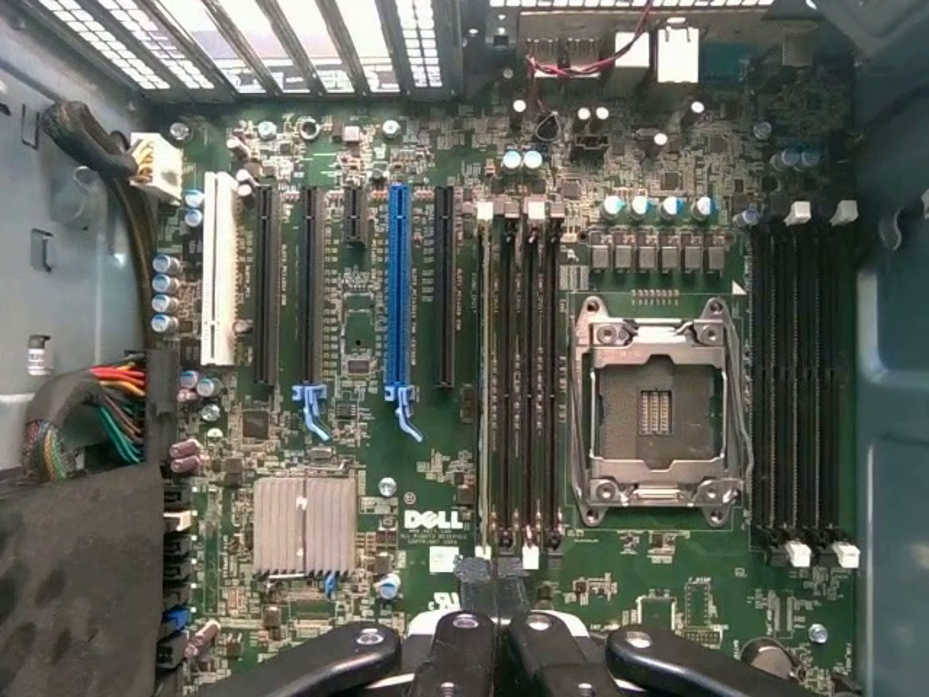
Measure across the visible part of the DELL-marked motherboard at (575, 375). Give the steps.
Physical size: about 30.6 cm
Opposite edges: (182, 375), (851, 375)
Size in the image = 851 - 182 = 669 px
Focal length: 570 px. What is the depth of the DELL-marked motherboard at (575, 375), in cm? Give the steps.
Depth = focal length * physical size / size in the image = 570 * 30.6 / 669 = 26.1 cm
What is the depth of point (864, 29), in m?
0.207
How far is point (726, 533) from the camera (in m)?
0.259
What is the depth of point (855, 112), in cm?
26.0
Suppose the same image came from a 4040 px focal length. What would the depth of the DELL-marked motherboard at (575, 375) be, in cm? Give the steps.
Depth = focal length * physical size / size in the image = 4040 * 30.6 / 669 = 184.8 cm
